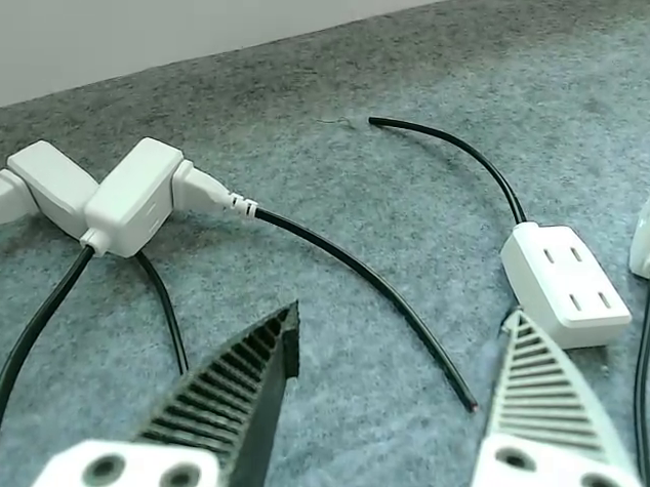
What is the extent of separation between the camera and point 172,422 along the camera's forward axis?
8.5 centimetres

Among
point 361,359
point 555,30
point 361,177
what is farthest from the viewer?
point 555,30

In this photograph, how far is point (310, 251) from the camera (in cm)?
21.6

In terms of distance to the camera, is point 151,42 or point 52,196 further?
point 151,42

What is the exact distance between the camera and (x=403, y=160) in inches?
10.33

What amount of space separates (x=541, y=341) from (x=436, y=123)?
0.682 ft

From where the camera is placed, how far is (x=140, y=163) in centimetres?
19.9

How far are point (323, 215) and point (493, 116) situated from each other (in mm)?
139

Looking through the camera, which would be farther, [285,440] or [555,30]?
[555,30]

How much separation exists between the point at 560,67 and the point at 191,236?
0.286m

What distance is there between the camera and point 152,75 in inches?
12.91

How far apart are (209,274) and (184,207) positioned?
0.114 feet

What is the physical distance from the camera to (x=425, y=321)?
0.623 feet

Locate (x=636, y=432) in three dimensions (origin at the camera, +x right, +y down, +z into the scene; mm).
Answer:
(107, 65, 158)

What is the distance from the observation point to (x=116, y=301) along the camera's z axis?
0.649ft

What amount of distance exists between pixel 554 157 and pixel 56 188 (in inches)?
10.05

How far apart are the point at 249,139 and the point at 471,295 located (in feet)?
0.515

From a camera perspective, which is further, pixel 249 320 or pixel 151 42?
pixel 151 42

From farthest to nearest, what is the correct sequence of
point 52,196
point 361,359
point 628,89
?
1. point 628,89
2. point 52,196
3. point 361,359

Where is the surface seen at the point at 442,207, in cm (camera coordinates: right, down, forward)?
(6.0, -1.8, 23.6)

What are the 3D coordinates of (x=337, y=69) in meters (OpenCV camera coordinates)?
(0.009, -0.125, 0.335)

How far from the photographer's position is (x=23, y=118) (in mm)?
294

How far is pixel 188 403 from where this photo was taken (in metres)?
0.090
